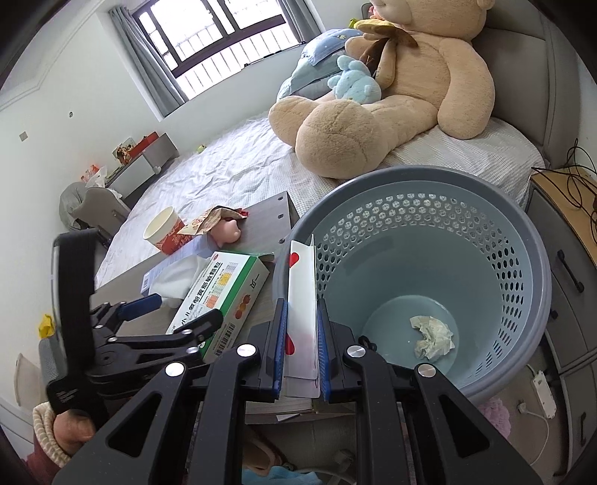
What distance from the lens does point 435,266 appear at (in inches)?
12.52

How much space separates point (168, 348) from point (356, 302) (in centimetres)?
30.3

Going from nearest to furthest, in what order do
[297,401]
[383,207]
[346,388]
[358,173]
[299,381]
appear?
1. [346,388]
2. [299,381]
3. [297,401]
4. [383,207]
5. [358,173]

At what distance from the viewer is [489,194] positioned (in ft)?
0.579

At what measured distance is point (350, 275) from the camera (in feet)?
1.085

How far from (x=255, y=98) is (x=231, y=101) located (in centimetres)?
18.4

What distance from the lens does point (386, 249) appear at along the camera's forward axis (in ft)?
1.091

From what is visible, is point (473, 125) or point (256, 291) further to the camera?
point (473, 125)

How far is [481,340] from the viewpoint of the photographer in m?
0.209

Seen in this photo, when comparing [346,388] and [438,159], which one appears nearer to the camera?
[346,388]

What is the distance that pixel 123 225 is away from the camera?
111.5cm

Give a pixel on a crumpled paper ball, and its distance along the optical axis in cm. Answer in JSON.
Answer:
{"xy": [432, 336], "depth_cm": 31.1}

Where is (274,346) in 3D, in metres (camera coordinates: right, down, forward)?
(-0.010, 0.035, 0.084)

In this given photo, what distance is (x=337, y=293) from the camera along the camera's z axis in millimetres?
317

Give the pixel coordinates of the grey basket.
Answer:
(537, 239)

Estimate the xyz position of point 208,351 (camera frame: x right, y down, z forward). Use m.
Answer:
(-0.091, 0.096, 0.200)

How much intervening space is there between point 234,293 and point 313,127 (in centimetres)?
32.3

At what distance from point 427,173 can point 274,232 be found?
213mm

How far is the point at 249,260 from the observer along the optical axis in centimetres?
24.6

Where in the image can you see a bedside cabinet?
[559,231]
